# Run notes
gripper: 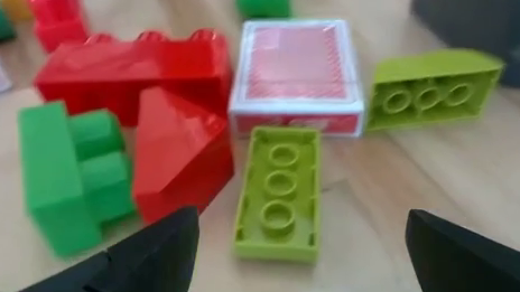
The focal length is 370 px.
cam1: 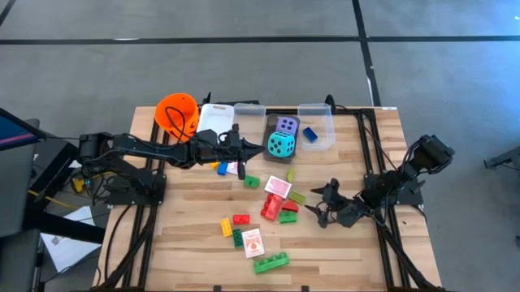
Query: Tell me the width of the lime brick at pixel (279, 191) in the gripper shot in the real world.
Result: 1.3 inches or so.
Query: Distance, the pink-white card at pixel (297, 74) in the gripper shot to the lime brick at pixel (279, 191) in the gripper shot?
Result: My estimate is 3.0 inches.
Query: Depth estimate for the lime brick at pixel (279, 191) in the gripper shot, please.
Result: It's 5.8 inches away.
